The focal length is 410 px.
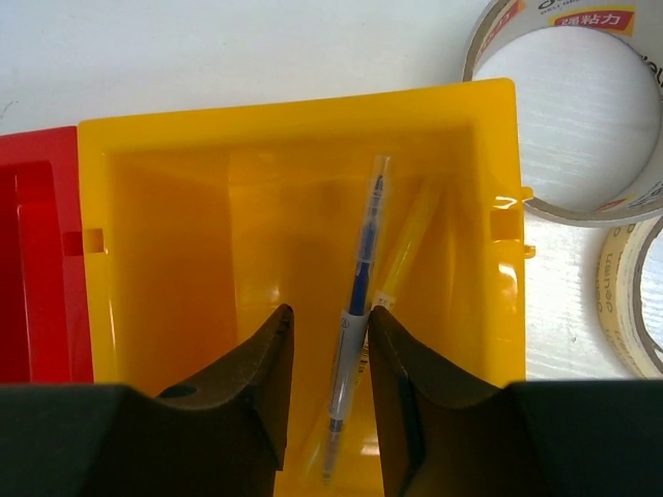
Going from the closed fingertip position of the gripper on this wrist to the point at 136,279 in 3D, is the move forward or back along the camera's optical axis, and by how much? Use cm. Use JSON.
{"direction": "back", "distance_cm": 2.7}

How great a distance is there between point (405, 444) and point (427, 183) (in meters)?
0.112

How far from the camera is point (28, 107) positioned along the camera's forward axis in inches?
8.33

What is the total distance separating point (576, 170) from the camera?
161 millimetres

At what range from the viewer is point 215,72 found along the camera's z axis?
19.0cm

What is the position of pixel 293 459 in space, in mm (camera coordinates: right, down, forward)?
(-20, 95, 184)

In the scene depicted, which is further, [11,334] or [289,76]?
[11,334]

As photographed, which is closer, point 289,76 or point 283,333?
point 283,333

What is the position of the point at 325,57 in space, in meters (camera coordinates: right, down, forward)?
(-0.005, -0.086, 0.179)

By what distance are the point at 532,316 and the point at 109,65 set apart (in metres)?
0.231

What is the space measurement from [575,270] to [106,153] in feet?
0.565

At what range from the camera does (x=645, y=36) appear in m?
0.148

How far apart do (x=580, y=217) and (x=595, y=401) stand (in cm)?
11.1

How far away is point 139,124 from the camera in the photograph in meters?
0.113

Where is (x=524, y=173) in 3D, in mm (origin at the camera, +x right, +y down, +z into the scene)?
(76, -32, 165)

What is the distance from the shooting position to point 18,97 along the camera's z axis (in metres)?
0.213

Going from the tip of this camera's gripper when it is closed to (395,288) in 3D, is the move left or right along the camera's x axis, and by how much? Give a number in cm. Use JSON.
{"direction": "right", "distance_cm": 2.7}

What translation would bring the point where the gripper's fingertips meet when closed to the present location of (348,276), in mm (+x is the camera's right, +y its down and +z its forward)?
(7, -12, 29)

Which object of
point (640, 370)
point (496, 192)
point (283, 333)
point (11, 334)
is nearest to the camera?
point (496, 192)

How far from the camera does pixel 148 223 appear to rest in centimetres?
12.8

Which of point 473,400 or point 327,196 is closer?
point 473,400

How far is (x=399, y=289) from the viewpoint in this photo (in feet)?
0.567

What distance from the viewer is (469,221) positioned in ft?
0.345

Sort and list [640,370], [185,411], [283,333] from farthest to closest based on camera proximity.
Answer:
[640,370]
[283,333]
[185,411]

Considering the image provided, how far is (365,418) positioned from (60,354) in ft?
0.526

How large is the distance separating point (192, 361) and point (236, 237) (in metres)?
0.061

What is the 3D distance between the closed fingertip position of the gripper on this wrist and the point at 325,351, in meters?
0.038
